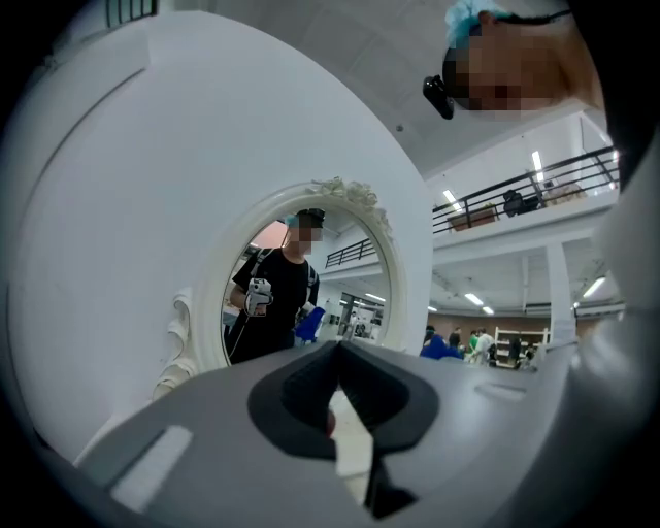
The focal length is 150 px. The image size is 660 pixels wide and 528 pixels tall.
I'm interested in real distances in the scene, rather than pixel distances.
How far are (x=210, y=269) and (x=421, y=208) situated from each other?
87.9cm

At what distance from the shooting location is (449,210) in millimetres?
2768

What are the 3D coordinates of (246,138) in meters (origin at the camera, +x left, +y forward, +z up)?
(0.232, 0.313, 0.333)

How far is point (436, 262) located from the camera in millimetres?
2576

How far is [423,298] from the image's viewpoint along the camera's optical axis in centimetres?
60.5

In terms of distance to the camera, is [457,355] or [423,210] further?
[423,210]

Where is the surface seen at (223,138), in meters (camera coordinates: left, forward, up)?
(0.285, 0.282, 0.322)

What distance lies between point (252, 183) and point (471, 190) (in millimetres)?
5514

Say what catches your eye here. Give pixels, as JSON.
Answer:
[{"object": "mirror", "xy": [308, 289]}]

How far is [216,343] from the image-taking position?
0.231 metres

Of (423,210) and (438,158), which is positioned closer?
(423,210)

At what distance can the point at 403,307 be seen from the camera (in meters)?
0.469

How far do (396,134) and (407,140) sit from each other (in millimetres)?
350

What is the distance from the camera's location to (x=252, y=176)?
312mm

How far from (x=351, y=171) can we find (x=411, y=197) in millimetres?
383

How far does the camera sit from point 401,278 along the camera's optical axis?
0.474 meters

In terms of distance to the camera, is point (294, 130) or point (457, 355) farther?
point (294, 130)

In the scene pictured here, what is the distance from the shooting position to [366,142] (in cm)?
56.2
